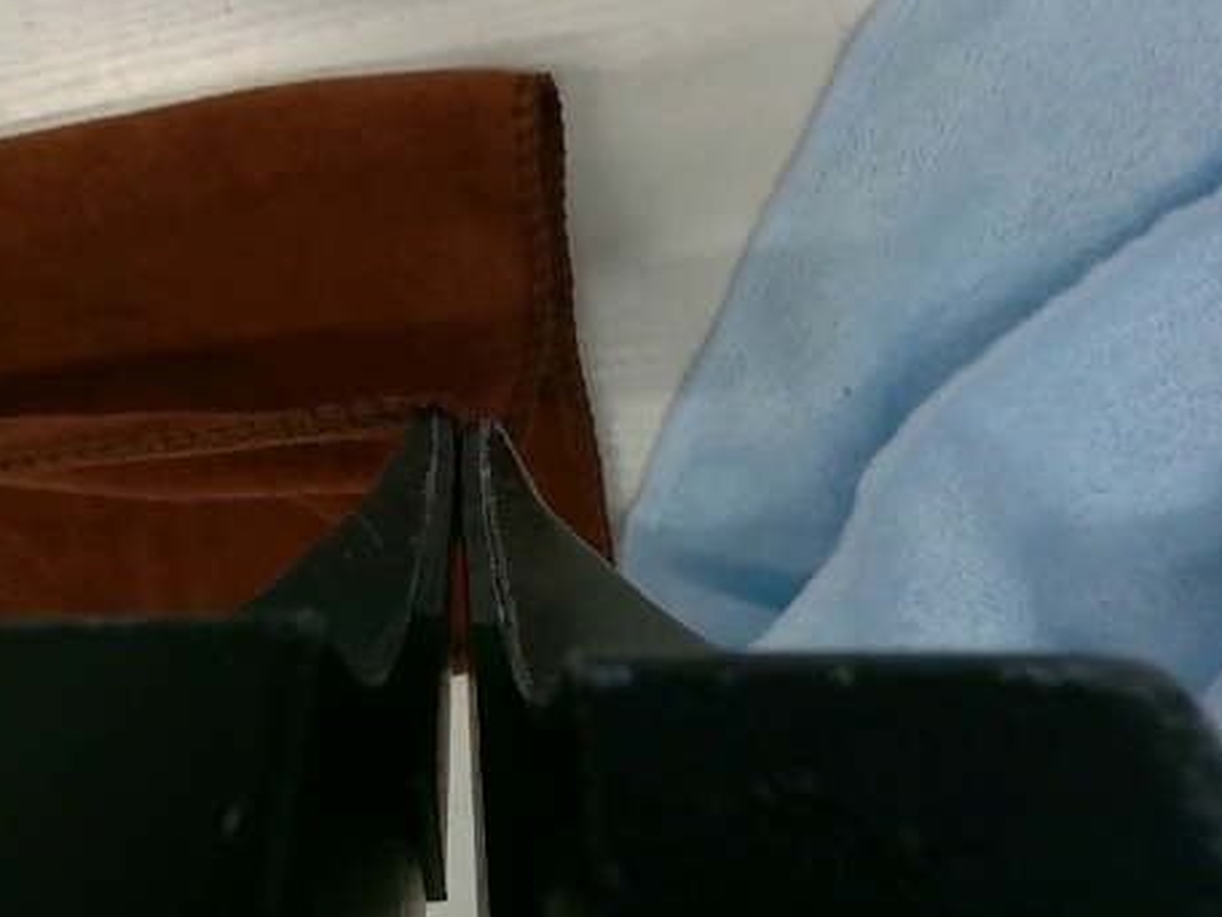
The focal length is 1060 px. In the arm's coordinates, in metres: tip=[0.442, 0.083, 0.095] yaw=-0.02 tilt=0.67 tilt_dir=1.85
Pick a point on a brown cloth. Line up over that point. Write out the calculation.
Brown cloth: pixel (81, 368)
Spot straight below the gripper: (546, 318)
Gap right in the image ~ -0.112 m
Gap up in the image ~ -0.019 m
Image right, in the arm's axes = (cos(yaw), sin(yaw)) = (cos(-0.02), sin(-0.02)) = (1.000, -0.020)
Image up, in the arm's axes = (-sin(yaw), cos(yaw)) = (0.020, 1.000)
Move = gap right * image right + gap up * image up = -0.112 * (1.000, -0.020) + (-0.019) * (0.020, 1.000) = (-0.112, -0.017) m
Goal = tip + move = (0.442, 0.083) + (-0.112, -0.017) = (0.330, 0.066) m
Length of the move = sqrt((-0.112)**2 + (-0.017)**2) = 0.113 m
Lined up to begin with (within 0.02 m)? 0.113 >= 0.02, so no
